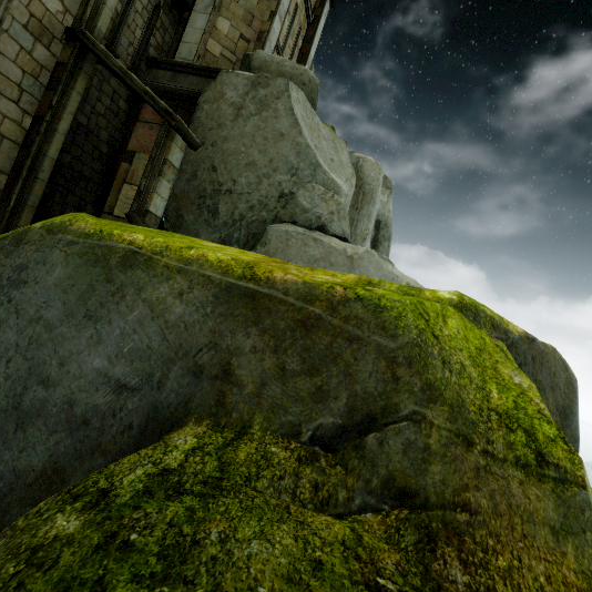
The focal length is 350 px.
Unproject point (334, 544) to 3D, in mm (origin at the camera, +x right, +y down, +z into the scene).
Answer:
(116, 740, 1086)

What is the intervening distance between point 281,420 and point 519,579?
93 cm

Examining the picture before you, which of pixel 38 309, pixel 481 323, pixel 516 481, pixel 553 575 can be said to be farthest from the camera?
pixel 481 323

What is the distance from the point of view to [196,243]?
2832mm

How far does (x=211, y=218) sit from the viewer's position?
8.97 m

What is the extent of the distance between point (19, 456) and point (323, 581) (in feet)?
6.21

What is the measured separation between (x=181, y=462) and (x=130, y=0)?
12.9m

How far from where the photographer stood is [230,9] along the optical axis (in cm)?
1134

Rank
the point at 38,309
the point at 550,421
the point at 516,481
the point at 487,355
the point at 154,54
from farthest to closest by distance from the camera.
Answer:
the point at 154,54
the point at 38,309
the point at 487,355
the point at 550,421
the point at 516,481

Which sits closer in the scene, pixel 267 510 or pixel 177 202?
pixel 267 510

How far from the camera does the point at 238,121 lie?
915cm

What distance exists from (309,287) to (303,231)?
626cm

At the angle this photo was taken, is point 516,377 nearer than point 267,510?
No

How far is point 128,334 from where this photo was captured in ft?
6.55

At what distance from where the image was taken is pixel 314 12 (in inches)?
645

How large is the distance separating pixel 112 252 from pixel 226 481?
62.6 inches

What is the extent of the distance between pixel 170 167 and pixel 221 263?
636 centimetres

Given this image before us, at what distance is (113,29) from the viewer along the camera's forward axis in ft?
31.0

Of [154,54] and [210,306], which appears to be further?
[154,54]

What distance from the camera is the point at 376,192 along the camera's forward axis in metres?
13.6

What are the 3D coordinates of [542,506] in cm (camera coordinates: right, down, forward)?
(89, 75, 127)

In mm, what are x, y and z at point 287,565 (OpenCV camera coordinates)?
(-21, 731, 996)

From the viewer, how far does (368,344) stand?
1.59 meters
